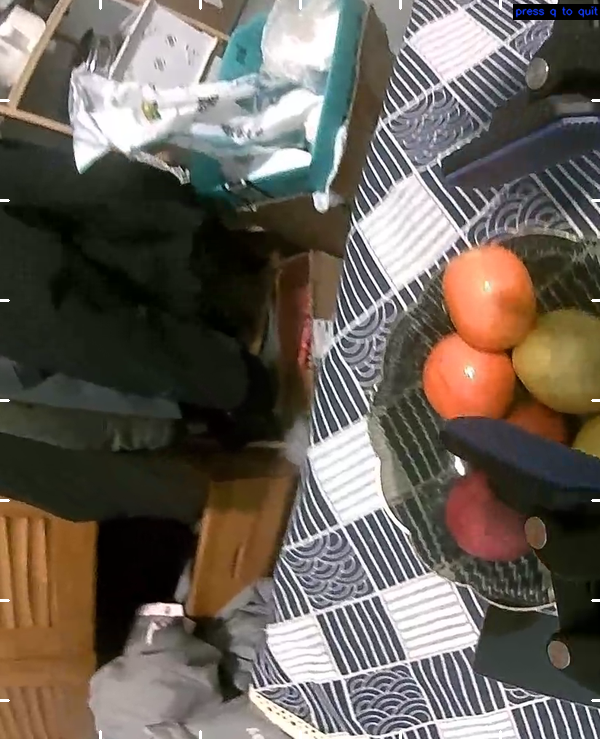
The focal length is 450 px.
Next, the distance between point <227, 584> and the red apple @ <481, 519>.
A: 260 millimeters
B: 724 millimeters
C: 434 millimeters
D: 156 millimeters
B

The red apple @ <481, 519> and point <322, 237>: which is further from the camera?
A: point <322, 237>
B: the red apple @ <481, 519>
A

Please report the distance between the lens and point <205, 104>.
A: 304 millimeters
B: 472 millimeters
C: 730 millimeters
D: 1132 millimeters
B

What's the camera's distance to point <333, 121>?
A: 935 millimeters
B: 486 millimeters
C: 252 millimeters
B

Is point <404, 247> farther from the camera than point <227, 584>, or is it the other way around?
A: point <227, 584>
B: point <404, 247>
A

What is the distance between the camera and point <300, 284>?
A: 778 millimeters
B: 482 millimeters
A

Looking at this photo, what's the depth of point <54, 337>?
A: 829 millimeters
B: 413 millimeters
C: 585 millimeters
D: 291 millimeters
B

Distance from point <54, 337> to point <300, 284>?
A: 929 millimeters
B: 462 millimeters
B

